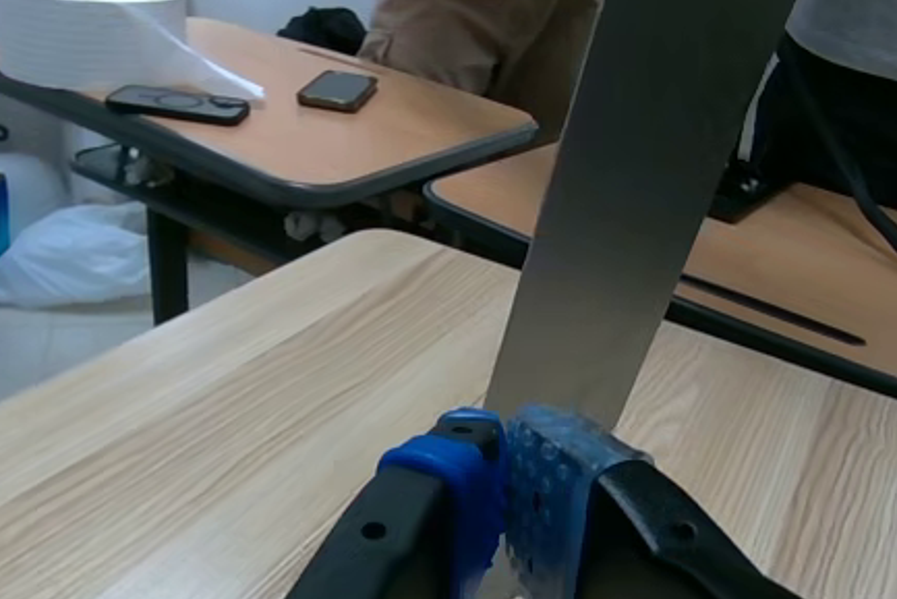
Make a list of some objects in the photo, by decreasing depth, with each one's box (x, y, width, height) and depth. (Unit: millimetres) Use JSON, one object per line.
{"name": "black smartphone", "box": [296, 70, 81, 44], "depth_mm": 1051}
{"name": "black smartphone", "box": [106, 85, 145, 41], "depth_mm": 932}

